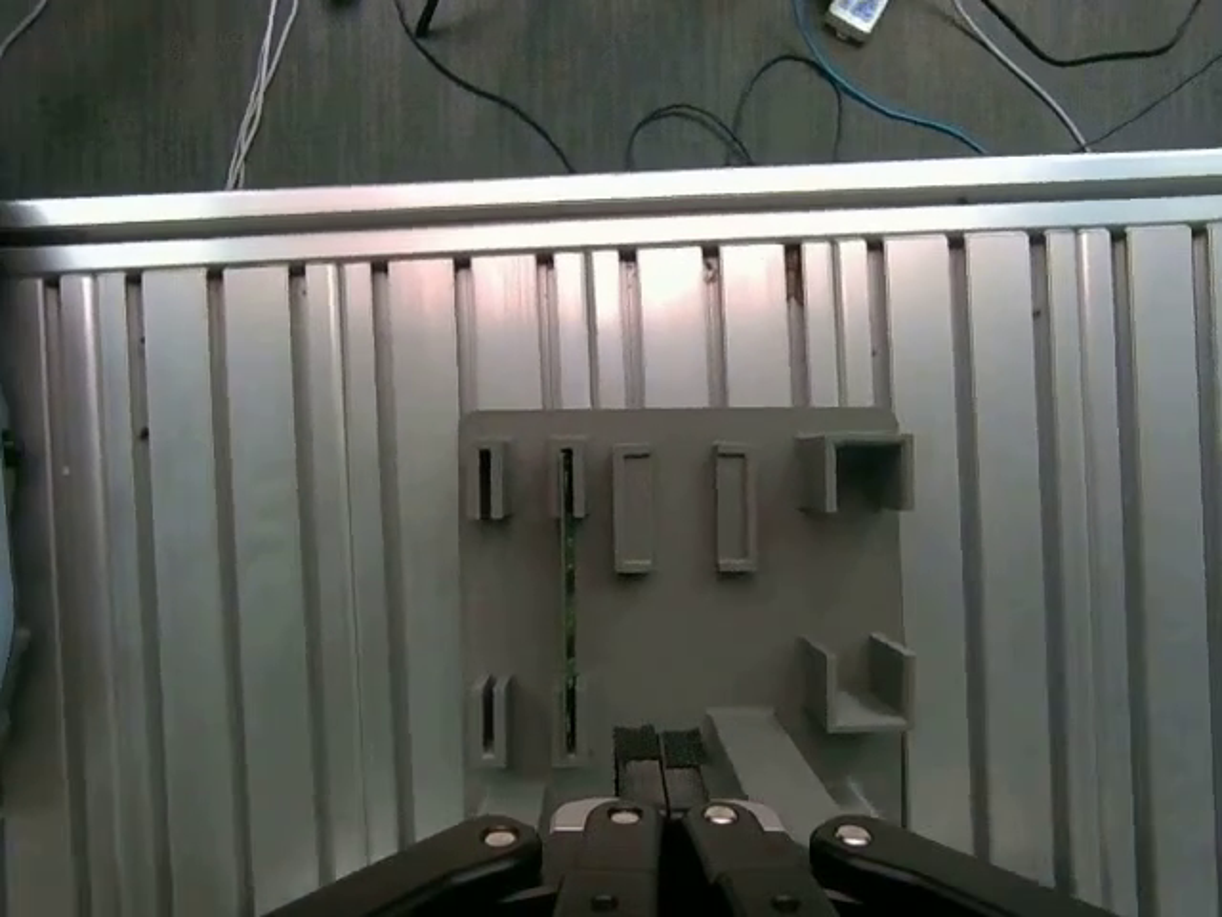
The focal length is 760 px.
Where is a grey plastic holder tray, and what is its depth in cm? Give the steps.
Pixel: (736, 600)
Opposite edges: (465, 615), (901, 610)
Size in the image = √((901 - 465)² + (615 - 610)²) = 436 px
Real size ≈ 20.4 cm
Depth = focal length · real size / size in the image = 760 · 20.4 / 436 = 35.6 cm
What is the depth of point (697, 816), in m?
0.12
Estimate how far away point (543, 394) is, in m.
0.36
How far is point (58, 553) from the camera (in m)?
0.36
